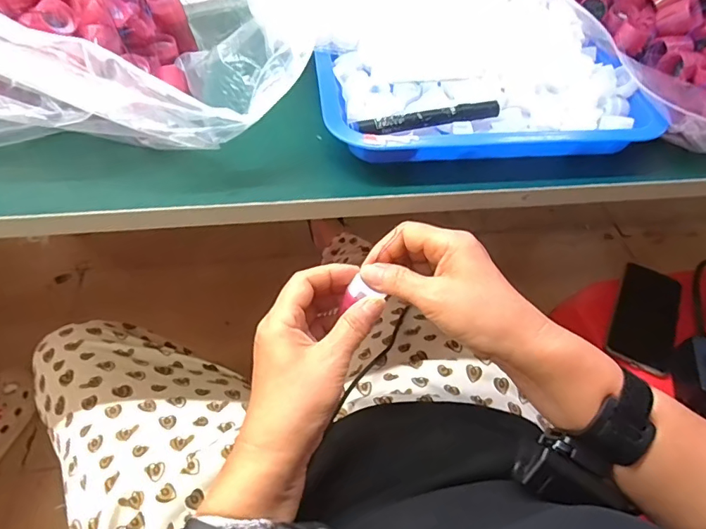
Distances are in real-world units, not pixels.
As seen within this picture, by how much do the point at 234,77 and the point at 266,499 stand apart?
31.5 centimetres

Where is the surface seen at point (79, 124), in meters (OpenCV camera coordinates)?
(-0.202, -0.104, 0.350)

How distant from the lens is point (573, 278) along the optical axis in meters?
1.324

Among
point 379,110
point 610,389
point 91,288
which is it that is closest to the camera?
point 610,389

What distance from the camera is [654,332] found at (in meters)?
0.561

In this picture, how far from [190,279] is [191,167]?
990 mm

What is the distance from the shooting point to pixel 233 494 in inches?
10.41

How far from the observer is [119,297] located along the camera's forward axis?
1259mm

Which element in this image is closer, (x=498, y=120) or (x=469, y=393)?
(x=498, y=120)

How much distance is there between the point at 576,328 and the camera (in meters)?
0.614

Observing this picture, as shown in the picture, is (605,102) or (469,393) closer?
(605,102)

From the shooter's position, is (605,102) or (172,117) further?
(605,102)

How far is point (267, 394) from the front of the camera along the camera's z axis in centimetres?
28.7

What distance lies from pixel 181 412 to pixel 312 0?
0.525 m

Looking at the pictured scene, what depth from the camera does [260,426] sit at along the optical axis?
0.914ft

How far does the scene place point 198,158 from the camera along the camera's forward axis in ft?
1.310

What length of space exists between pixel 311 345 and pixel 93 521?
278mm

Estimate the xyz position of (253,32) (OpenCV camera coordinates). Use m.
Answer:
(-0.087, -0.204, 0.412)

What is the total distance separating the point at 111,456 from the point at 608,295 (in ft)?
2.000

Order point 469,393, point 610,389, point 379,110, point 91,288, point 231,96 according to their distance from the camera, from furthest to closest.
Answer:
point 91,288 → point 469,393 → point 379,110 → point 231,96 → point 610,389

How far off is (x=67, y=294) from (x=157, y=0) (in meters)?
0.983

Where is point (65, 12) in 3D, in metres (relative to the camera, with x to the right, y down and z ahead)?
(-0.247, -0.217, 0.407)

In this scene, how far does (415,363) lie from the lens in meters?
0.505
